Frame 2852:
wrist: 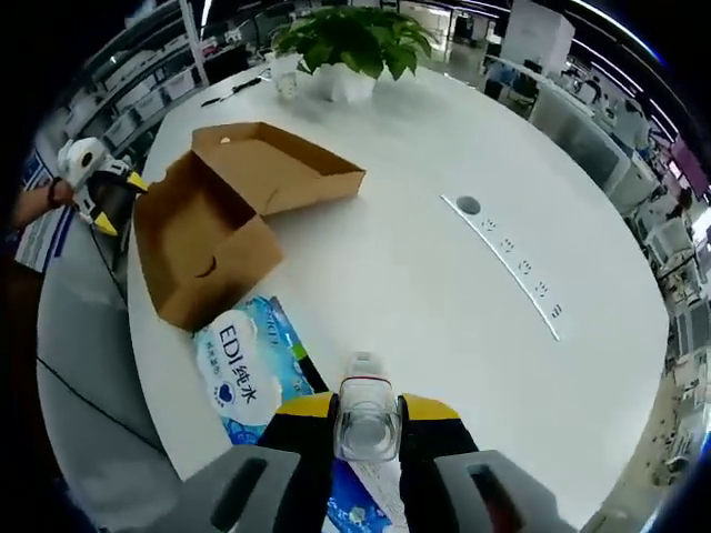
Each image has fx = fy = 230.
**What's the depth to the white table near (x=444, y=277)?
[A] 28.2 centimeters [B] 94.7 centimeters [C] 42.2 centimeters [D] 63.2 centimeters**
A

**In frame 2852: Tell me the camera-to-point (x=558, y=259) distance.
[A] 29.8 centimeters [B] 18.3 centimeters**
A

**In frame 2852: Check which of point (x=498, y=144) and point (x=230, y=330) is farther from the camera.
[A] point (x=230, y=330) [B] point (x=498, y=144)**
B

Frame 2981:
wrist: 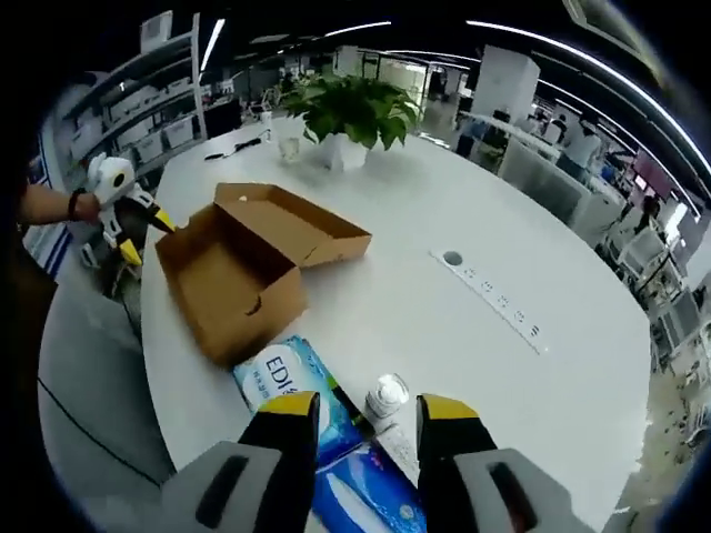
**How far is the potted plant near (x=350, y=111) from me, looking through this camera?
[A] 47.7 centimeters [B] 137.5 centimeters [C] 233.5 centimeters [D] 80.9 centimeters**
A

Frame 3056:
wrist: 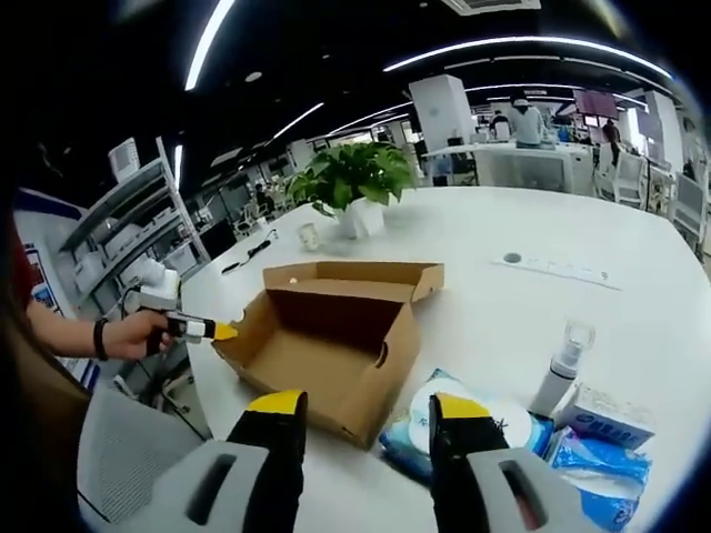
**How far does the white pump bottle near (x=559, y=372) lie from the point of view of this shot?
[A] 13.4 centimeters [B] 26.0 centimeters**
A

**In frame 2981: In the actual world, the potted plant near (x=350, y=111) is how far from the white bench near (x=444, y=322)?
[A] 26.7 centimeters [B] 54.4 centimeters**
B

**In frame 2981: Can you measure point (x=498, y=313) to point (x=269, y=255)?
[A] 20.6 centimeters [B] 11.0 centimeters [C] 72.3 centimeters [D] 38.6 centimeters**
D

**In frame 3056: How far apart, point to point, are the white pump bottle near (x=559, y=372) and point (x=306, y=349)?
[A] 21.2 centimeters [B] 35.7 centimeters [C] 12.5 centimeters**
B

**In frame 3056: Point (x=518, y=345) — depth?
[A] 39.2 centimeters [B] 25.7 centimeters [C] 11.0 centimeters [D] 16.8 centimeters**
B

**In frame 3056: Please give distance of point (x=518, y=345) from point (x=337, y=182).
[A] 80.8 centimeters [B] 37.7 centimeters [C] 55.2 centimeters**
C

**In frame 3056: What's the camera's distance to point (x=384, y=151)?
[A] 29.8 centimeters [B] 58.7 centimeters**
B

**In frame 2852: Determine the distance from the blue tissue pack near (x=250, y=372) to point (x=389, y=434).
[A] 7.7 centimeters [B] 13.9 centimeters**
B

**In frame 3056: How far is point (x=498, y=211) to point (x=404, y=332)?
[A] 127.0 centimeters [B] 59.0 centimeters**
B

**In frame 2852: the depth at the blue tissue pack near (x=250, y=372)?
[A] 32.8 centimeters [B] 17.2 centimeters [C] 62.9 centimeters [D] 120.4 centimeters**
B

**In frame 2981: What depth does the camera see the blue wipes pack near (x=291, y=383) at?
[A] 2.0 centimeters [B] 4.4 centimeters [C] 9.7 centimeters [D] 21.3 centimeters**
D

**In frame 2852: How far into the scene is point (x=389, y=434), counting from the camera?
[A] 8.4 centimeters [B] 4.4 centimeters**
A

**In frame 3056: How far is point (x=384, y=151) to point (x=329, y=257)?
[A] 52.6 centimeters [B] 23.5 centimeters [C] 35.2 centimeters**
C

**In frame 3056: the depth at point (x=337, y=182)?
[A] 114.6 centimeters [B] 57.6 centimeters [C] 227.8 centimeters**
B

